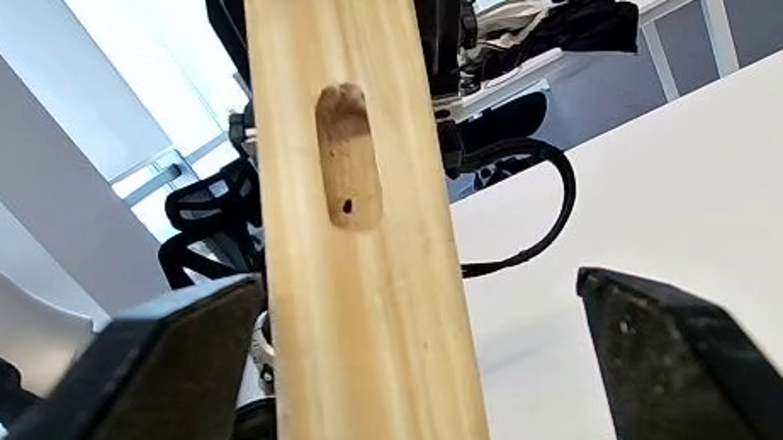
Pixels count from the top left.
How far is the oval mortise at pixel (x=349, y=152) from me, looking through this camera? 11.0 centimetres
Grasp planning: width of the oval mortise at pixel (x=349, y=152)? 1.2 centimetres
